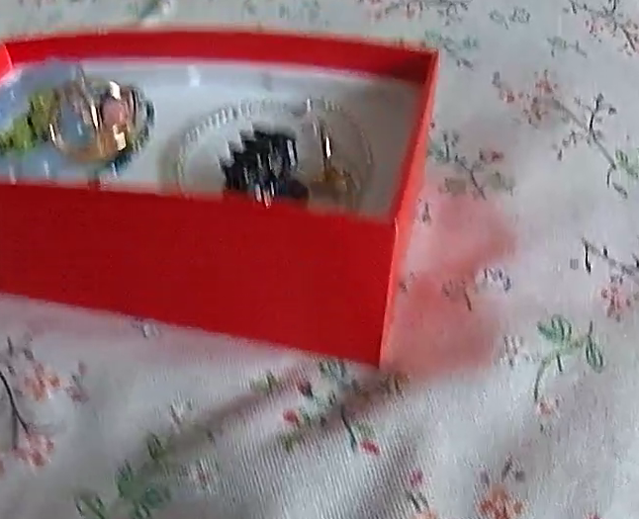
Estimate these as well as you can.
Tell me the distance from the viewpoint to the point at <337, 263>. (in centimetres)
Approximately 14.8 cm.

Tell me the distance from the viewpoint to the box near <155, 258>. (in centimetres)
Approximately 16.2 cm.

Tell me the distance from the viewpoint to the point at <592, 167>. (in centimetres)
Approximately 23.1 cm.

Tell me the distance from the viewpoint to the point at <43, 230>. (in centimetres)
Approximately 16.5 cm.

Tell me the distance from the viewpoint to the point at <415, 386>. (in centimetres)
Approximately 16.2 cm.

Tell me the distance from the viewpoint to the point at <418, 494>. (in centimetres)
Approximately 14.2 cm.

